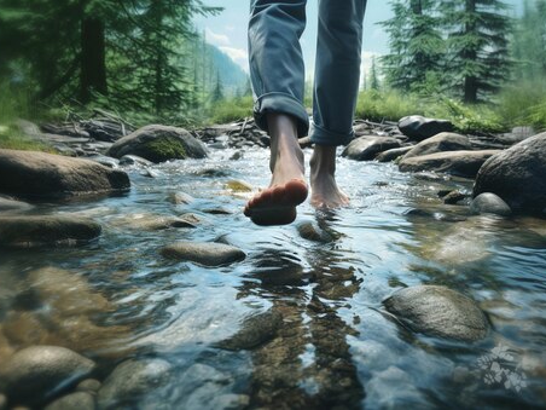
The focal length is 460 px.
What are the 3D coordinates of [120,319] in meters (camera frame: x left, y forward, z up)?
(0.37, 1.14, -0.28)

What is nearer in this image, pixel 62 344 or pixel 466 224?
pixel 62 344

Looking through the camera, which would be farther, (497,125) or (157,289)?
(497,125)

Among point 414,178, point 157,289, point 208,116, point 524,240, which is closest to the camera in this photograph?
point 157,289

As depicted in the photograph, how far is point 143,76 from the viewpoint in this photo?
915cm

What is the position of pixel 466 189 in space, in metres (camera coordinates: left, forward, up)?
(-1.62, 3.74, 0.13)

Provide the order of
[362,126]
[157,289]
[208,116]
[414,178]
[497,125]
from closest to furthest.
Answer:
[157,289], [414,178], [497,125], [362,126], [208,116]

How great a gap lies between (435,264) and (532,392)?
823 millimetres

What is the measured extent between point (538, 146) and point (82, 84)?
6907 millimetres

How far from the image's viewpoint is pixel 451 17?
56.5ft

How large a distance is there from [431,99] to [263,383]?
16.1 m

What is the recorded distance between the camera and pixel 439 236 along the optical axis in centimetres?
206

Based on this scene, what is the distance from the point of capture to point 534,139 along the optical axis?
2.87 m

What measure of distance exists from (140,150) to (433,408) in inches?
210

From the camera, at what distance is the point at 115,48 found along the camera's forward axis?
8807 millimetres

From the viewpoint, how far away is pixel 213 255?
160cm

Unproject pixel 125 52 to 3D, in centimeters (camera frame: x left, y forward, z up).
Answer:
(278, 888, 287)

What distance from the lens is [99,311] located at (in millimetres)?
1188

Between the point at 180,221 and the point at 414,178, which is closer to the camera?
the point at 180,221

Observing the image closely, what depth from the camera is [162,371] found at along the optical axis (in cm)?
92

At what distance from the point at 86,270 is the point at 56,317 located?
0.34 metres

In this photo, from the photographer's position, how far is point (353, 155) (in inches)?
269

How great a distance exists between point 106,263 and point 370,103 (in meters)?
13.2
